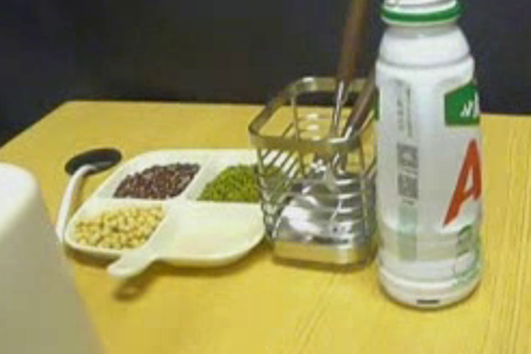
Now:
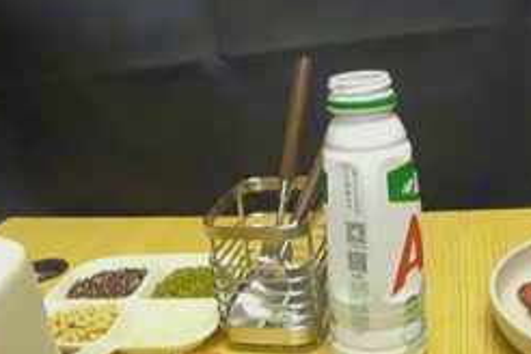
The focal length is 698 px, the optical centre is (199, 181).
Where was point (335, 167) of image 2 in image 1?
[389, 83]
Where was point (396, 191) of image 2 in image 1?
[453, 114]
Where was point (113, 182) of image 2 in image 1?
[174, 63]
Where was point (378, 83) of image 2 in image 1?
out of view
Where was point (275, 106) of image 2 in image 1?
out of view
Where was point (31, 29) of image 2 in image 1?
out of view
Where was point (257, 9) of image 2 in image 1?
out of view
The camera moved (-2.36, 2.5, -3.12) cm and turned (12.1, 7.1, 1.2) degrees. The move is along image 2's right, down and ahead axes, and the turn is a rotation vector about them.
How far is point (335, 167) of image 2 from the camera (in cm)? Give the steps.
Same point in image 1: (389, 83)
Lens distortion: too large to triangulate
Depth by eye ≈ 38.8 cm
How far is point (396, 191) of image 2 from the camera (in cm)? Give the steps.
Same point in image 1: (453, 114)
Lens distortion: too large to triangulate
Depth by eye ≈ 38.1 cm
